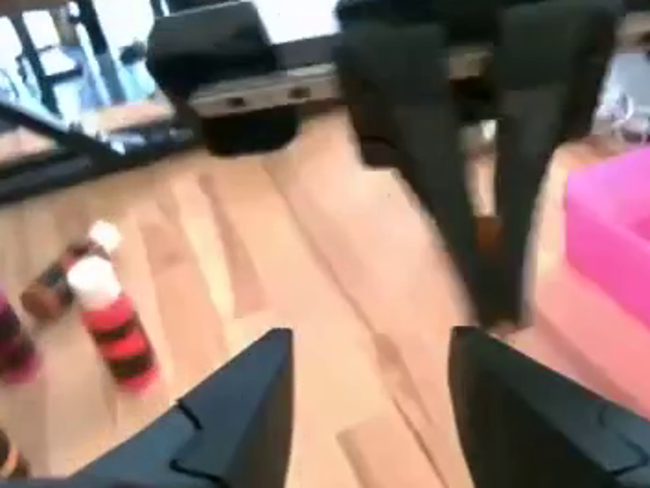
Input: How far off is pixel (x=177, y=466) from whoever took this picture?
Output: Its depth is about 59 mm.
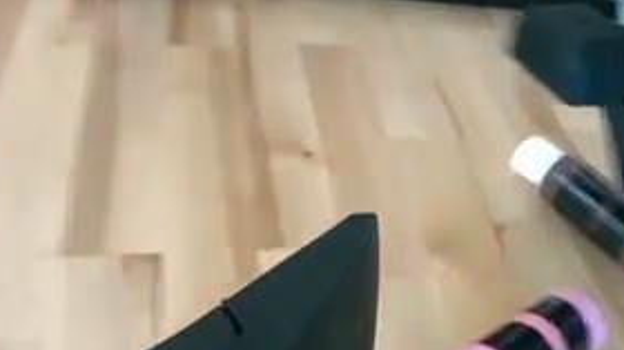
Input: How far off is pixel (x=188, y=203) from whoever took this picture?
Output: Its depth is about 387 mm.
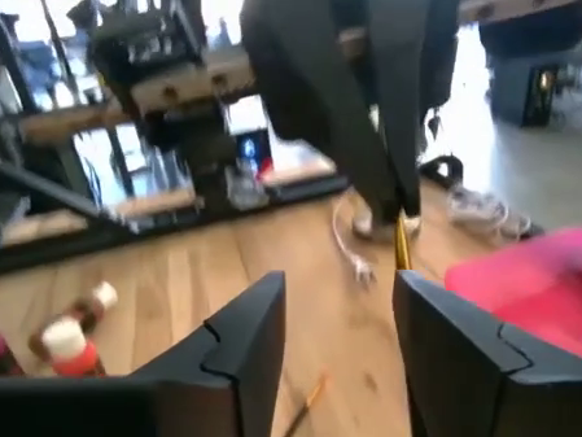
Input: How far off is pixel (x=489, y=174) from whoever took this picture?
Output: Its depth is about 2670 mm.
